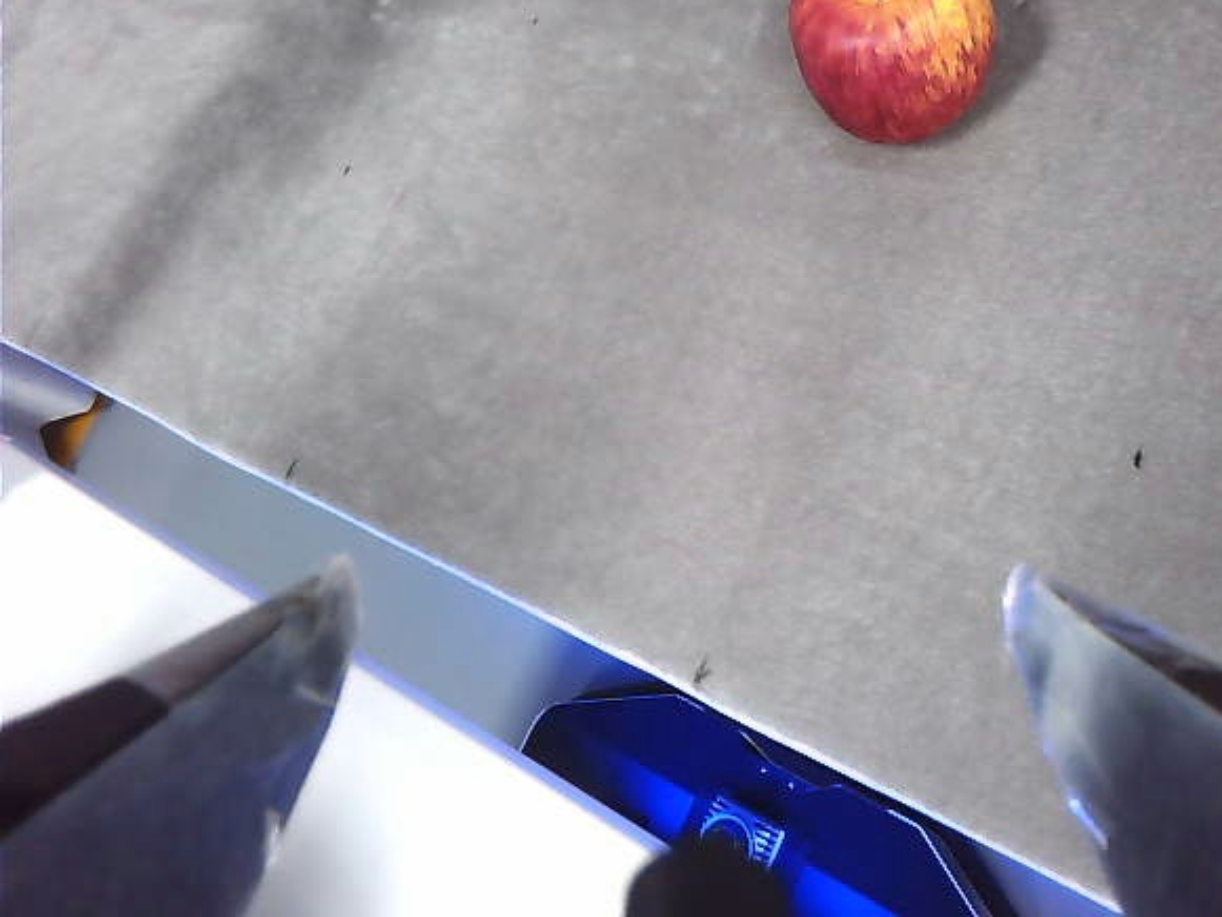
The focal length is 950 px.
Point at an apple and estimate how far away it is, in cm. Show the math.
Position in the image: (890, 7)
Edges: (795, 55), (991, 6)
Size in the image = sqrt((991 - 795)**2 + (55 - 6)**2) = 202 px
True size ~ 6.9 cm
Distance from the camera = focal length * true size / size in the image = 950 * 6.9 / 202 = 32.5 cm
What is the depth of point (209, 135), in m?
0.53
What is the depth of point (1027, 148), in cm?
35.8
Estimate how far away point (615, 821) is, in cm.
33.6
